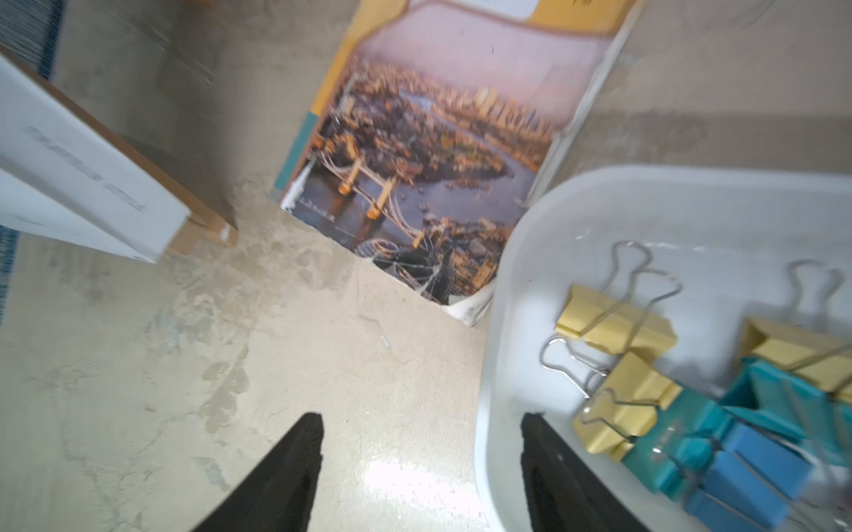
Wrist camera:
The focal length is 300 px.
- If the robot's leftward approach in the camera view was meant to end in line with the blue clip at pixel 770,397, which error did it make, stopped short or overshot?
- Overshot.
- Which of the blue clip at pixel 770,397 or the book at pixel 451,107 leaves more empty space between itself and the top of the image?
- The blue clip.
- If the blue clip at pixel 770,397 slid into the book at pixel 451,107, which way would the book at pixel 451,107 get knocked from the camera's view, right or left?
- Left.
